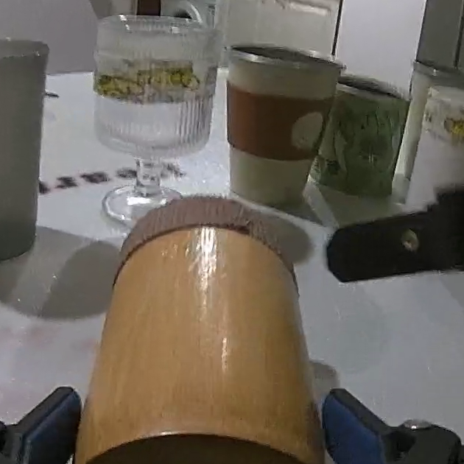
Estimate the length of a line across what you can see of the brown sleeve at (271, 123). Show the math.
Actual size ~ 6.7 cm
Opposite edges: (228, 117), (323, 130)
Apparent size = sqrt((323 - 228)**2 + (130 - 117)**2) = 96 px
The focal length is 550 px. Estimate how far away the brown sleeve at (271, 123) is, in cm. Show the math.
Distance from the camera = focal length * actual size / apparent size = 550 * 6.7 / 96 = 38.4 cm
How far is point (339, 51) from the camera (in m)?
2.085
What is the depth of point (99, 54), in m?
0.295
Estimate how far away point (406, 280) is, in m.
0.318
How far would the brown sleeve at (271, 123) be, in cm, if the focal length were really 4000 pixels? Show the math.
Distance from the camera = focal length * actual size / apparent size = 4000 * 6.7 / 96 = 279.2 cm
